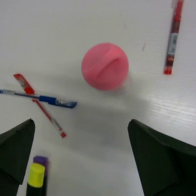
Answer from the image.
Input: Along the line the hand is pointing, how far ahead of the fingertips does the lone red pen at <172, 38> lie?
Output: 13.2 cm
Input: how far is the hand from the crossed pens at <32, 96> at the finger tips
Output: 16.3 cm
Input: is the gripper right of the pink bottle at <105, 66>
(yes/no)
Output: No
